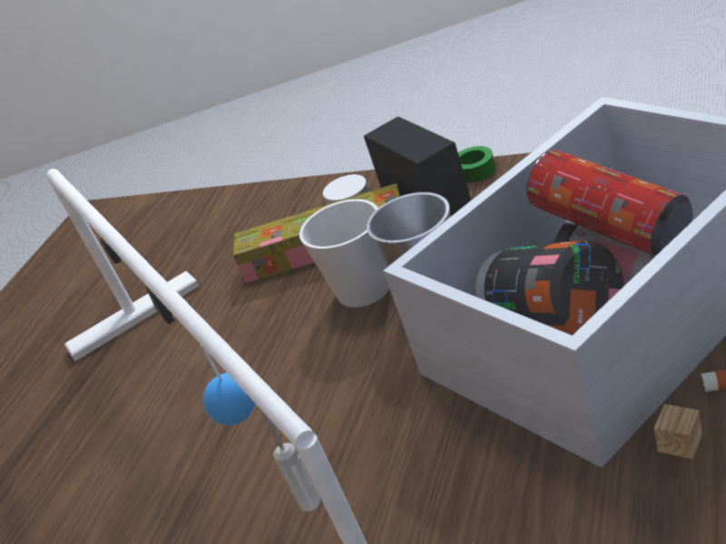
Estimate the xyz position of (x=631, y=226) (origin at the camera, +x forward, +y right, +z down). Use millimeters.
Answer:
(730, 211, -36)

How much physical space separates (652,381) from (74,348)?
626 mm

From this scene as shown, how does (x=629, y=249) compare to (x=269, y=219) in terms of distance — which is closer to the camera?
(x=629, y=249)

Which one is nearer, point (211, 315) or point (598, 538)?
point (598, 538)

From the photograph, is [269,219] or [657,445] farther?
[269,219]

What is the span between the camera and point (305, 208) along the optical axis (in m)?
1.150

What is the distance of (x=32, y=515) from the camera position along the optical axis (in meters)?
0.846

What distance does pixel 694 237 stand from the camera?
69.1 cm

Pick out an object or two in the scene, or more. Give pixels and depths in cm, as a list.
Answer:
- block (678, 431): 67.0 cm
- jar (552, 282): 72.2 cm
- cup (348, 259): 90.5 cm
- screwdriver (294, 472): 61.5 cm

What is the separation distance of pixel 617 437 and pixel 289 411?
28.5 cm

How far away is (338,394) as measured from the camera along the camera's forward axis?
2.796ft

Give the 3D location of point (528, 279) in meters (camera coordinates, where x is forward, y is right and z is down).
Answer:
(0.747, 0.133, 0.006)

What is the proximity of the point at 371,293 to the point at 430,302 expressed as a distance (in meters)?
0.201

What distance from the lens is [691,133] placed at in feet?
2.723

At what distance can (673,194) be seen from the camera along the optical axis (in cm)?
72.3

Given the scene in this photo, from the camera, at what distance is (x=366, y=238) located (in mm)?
900

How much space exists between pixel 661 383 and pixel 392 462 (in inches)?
8.79

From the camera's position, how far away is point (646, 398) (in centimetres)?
71.1
